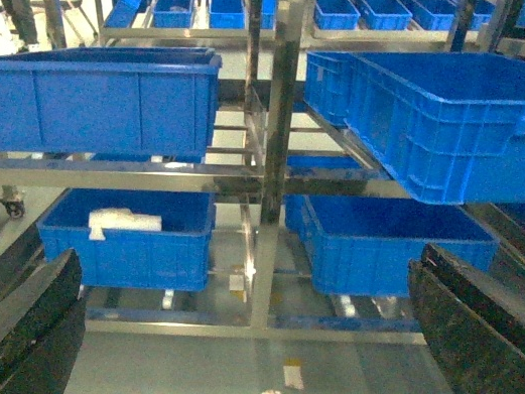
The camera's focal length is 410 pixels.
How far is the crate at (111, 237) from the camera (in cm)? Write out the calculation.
Actual span ≈ 40.8 cm
Edges: (41, 234), (208, 242)
Span in the image = sqrt((208 - 41)^2 + (242 - 234)^2) = 167 px
Distance = focal length * actual span / span in the image = 410 * 40.8 / 167 = 100.2 cm
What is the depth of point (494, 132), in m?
0.566
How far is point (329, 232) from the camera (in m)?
1.311
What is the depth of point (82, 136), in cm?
77.2
